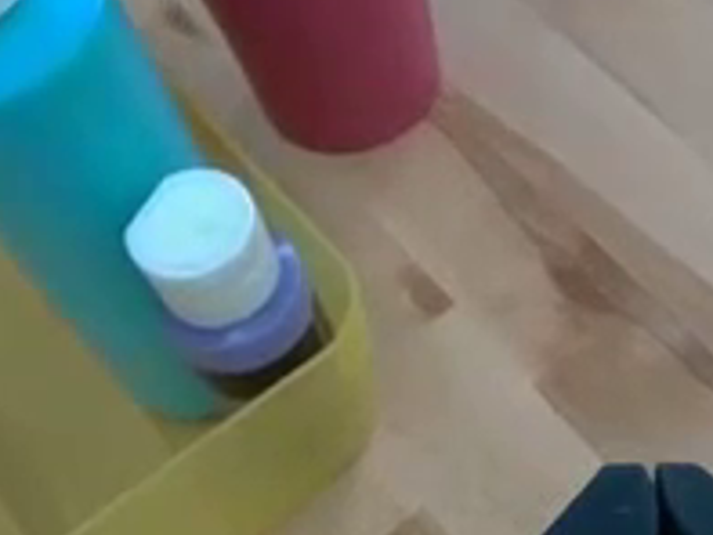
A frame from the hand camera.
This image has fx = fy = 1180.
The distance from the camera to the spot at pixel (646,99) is 14.4 in.
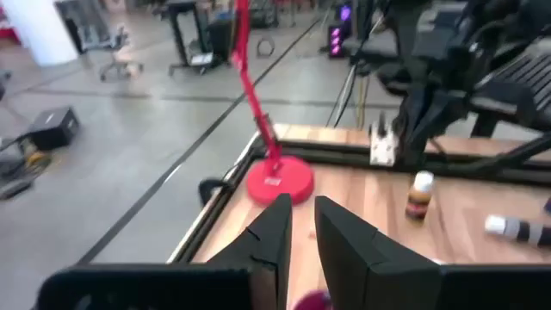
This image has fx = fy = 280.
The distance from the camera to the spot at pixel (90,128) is 111.3 in.
